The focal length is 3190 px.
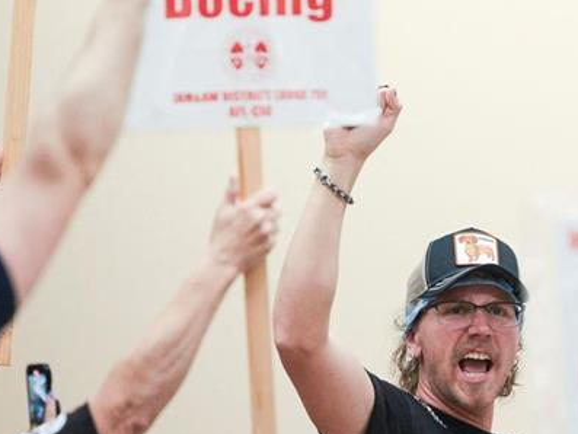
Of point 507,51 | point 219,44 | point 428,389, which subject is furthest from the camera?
point 507,51

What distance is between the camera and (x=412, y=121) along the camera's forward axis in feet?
34.2

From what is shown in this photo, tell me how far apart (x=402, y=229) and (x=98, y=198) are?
3.37 ft

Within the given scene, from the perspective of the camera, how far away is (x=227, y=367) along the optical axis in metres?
10.6

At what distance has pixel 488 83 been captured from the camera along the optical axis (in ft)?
34.3

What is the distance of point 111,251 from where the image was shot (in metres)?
10.6

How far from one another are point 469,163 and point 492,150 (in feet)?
0.29

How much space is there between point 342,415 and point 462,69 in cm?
456

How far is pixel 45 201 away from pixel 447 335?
255 cm

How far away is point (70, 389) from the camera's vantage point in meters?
10.6

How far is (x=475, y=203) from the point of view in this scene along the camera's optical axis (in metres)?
10.5

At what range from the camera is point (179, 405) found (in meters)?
10.7

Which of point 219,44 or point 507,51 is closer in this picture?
point 219,44

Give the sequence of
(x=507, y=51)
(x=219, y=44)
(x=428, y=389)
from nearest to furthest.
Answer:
1. (x=219, y=44)
2. (x=428, y=389)
3. (x=507, y=51)

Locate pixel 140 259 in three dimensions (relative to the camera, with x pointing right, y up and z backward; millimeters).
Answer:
(-494, -143, -10631)

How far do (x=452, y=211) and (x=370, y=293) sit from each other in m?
0.38

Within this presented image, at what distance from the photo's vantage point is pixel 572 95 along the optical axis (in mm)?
10481

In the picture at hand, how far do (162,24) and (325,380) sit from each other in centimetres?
100

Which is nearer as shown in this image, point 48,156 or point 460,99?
point 48,156

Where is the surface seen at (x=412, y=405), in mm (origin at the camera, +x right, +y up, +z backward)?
(246, -375, -6343)

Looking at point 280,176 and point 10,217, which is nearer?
point 10,217

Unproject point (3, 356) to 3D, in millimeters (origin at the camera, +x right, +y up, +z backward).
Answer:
(-665, -324, -7465)

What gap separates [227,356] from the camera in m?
10.6
